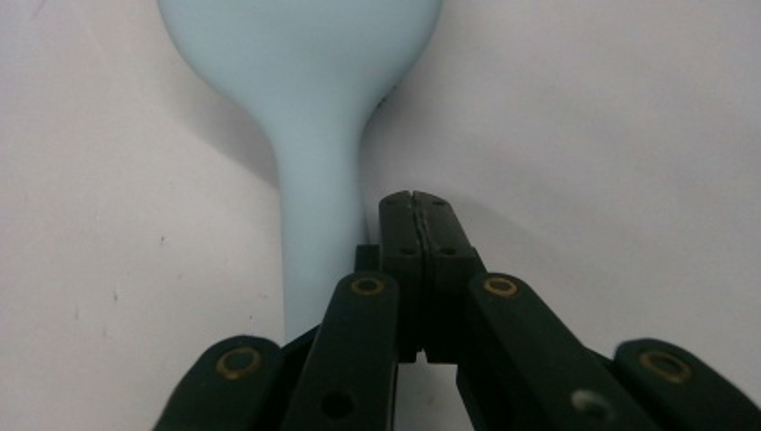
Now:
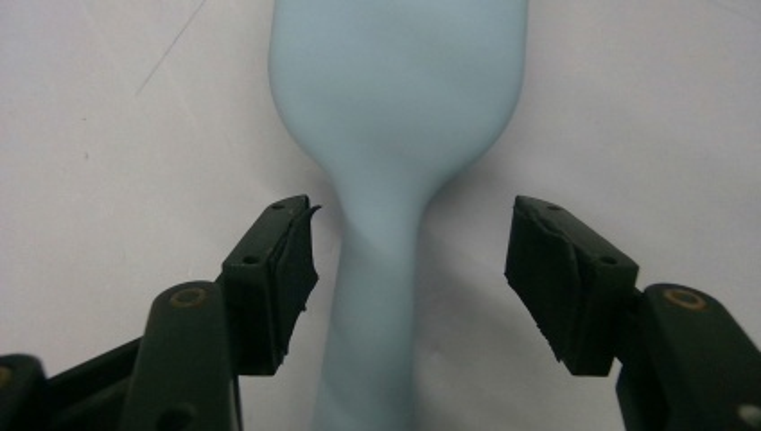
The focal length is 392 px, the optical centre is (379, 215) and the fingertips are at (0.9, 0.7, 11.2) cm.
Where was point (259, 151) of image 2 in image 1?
[175, 86]
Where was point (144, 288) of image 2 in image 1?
[47, 233]
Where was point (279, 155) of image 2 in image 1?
[197, 90]
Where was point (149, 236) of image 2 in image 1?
[54, 177]
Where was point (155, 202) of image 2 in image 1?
[59, 140]
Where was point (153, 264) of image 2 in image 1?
[58, 207]
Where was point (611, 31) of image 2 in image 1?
out of view
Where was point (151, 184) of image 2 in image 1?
[54, 120]
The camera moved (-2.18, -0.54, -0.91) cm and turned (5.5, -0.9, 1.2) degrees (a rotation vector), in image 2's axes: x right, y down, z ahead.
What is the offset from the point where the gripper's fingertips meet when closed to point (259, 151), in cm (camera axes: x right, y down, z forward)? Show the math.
In image 1: (175, 86)
Lens distortion: small
With the camera's turn undone = (175, 86) rotated by (-5.5, 0.9, -1.2) degrees = (186, 131)
Shift in x = 186 - 259 = -73 px
Pixels from centre = 186 - 379 = -193 px
Depth = (focal length * move right - pixels from centre * move ahead) / shift = (392 * (-2.18) - (-193) * (-0.91)) / (-73) = (-854.56 - 175.63) / (-73) = -1030.19 / (-73) = 14.1 cm
Right of the camera = (x - centre x) * depth / focal length = (259 - 379) * 14.1 / 392 = -4.3 cm
Down from the camera = (y - centre y) * depth / focal length = (151 - 215) * 14.1 / 392 = -2.3 cm
From the fingertips = (right, down, depth) - fingertips = (-4.3, -2.3, 14.1) - (0.9, 0.7, 11.2) = (-5.2, -3.0, 2.9) cm
Is that point where the fingertips would close? no
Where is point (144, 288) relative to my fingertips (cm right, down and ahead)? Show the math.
In image 1: (47, 233)
Lens distortion: small
With the camera's turn undone = (47, 233) rotated by (-5.5, 0.9, -1.2) degrees = (55, 277)
Shift in x = 55 - 144 = -89 px
Pixels from centre = 55 - 379 = -324 px
Depth = (focal length * move right - pixels from centre * move ahead) / shift = (392 * (-2.18) - (-324) * (-0.91)) / (-89) = (-854.56 - 294.84) / (-89) = -1149.4 / (-89) = 12.9 cm
Right of the camera = (x - centre x) * depth / focal length = (144 - 379) * 12.9 / 392 = -7.7 cm
Down from the camera = (y - centre y) * depth / focal length = (288 - 215) * 12.9 / 392 = 2.4 cm
From the fingertips = (right, down, depth) - fingertips = (-7.7, 2.4, 12.9) - (0.9, 0.7, 11.2) = (-8.6, 1.7, 1.7) cm
Is that point where the fingertips would close? no
